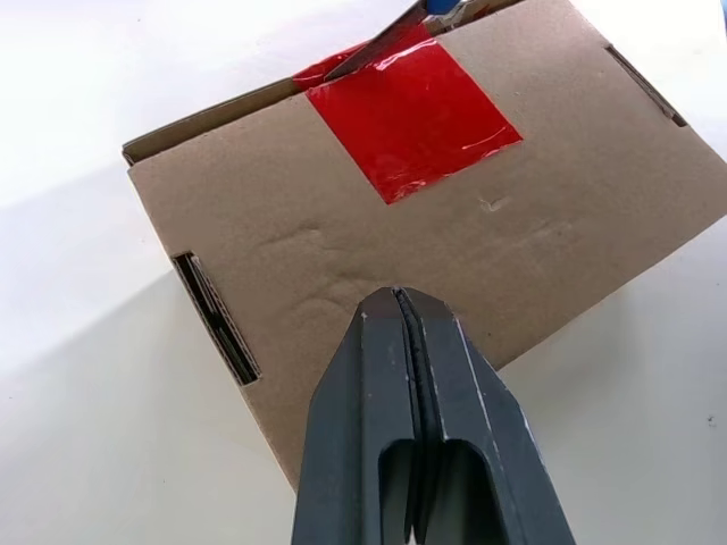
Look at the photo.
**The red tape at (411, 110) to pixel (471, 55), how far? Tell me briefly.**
Approximately 0.030 m.

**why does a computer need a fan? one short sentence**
It moves hot air away from parts like the processor so they don't overheat.

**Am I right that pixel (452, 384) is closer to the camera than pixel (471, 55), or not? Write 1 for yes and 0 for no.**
1

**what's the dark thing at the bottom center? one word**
Gripper

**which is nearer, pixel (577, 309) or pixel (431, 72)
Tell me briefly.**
Looks like pixel (577, 309).

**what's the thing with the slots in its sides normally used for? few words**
Storing or shipping items

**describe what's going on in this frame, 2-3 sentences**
A flat brown cardboard box sits at an angle on a white surface, with a patch of shiny red tape over its top edge. A blade with a bit of blue at its end is at the taped edge near the top of the picture. The dark, closed jaws of the gripper point up from the bottom, over the lower part of the box.

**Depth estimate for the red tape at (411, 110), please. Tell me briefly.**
0.127 m or so.

